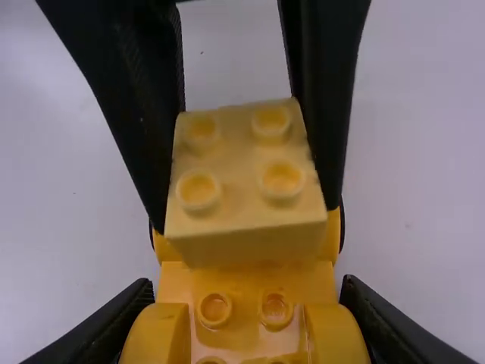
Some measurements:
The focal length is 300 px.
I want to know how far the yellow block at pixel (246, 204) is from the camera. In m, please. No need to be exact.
It's 0.06 m away.
